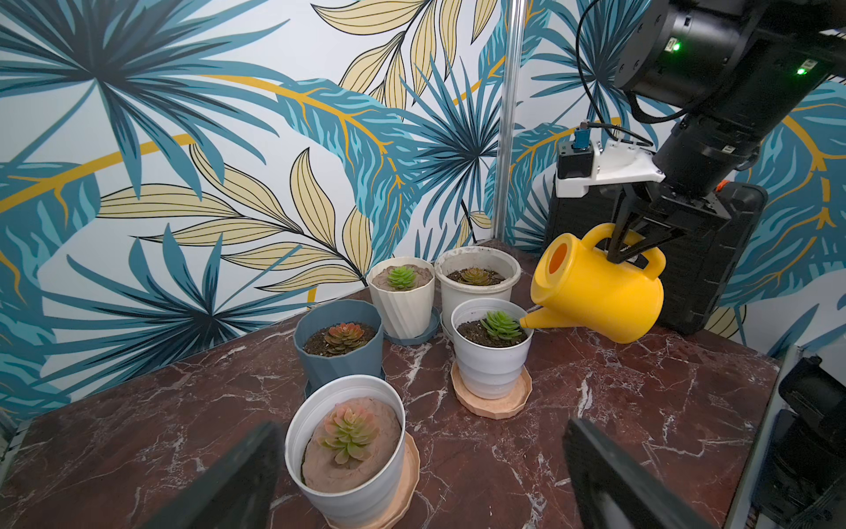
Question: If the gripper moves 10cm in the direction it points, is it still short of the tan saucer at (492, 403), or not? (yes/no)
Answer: Yes.

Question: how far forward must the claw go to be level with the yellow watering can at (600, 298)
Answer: About 22.9cm.

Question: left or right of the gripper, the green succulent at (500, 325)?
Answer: Right.

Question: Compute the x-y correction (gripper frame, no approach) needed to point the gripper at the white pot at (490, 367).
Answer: Right by 10.0cm / down by 23.9cm.

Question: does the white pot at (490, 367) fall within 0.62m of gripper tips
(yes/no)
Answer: Yes.

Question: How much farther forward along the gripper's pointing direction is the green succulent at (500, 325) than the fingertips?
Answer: About 32.3cm.

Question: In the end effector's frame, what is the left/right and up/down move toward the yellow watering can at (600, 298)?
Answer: Right by 20.7cm / down by 10.3cm.

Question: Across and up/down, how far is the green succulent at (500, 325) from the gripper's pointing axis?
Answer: Right by 12.6cm / down by 21.3cm.

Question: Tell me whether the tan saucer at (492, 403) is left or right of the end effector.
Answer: Right.

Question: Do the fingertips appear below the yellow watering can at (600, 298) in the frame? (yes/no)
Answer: Yes.

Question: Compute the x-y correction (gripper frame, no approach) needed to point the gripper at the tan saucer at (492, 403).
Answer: Right by 11.2cm / down by 31.4cm.

